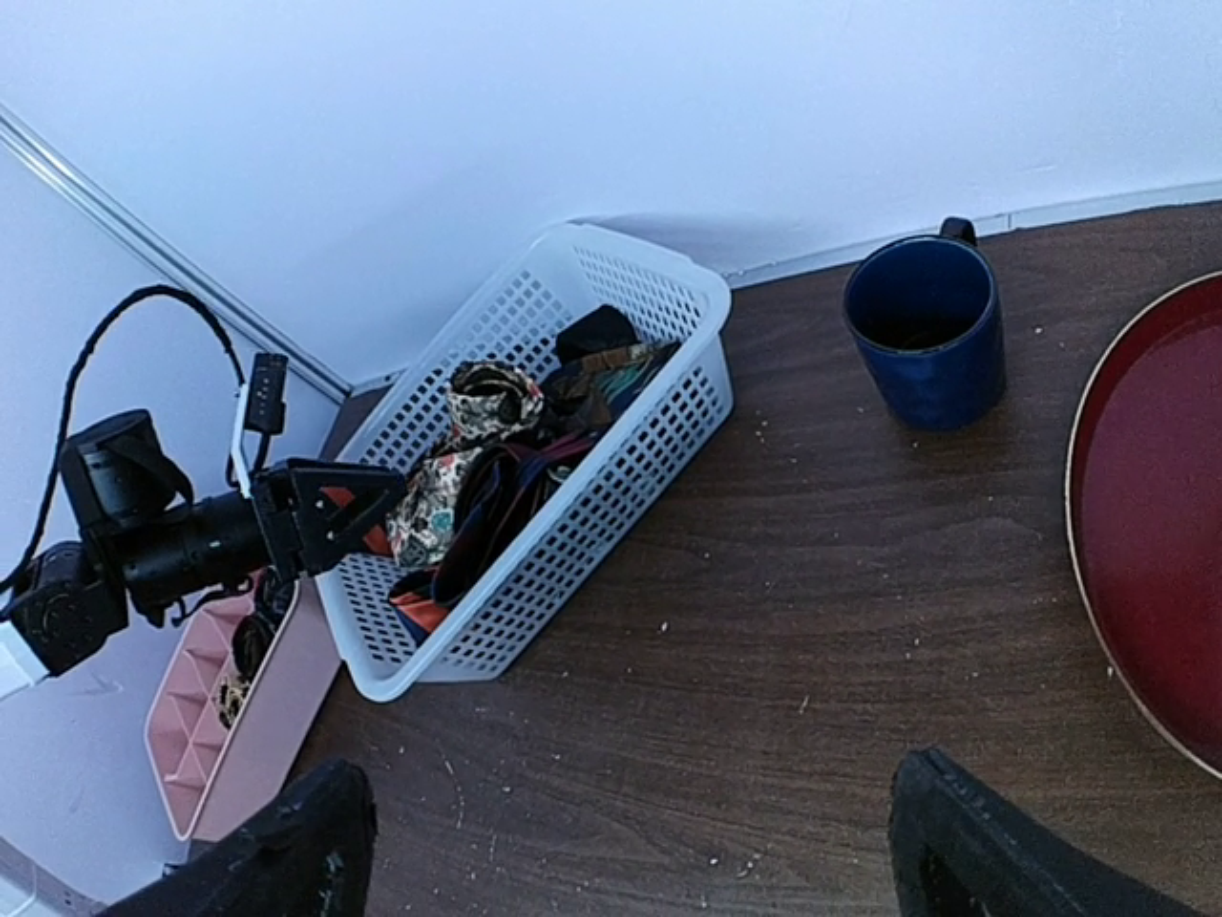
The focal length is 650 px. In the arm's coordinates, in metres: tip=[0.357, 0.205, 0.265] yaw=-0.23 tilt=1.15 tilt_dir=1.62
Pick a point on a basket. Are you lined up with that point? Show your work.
Basket: at (631, 461)
Where the gripper would land, going straight down: (904, 831)
Offset right in the picture ≈ -0.108 m
Offset up in the picture ≈ 0.228 m
Picture right, in the arm's axes = (cos(yaw), sin(yaw)) = (cos(-0.23), sin(-0.23)) = (0.974, -0.228)
Picture up, in the arm's axes = (-sin(yaw), cos(yaw)) = (0.228, 0.974)
Move = offset right · picture right + offset up · picture up = -0.108 · (0.974, -0.228) + 0.228 · (0.228, 0.974) = (-0.053, 0.247) m
Target = tip + move = (0.357, 0.205) + (-0.053, 0.247) = (0.304, 0.452) m
Distance to move = √((-0.053)² + 0.247²) = 0.253 m
Lined up (within 0.02 m)? 0.253 ≥ 0.02, so no
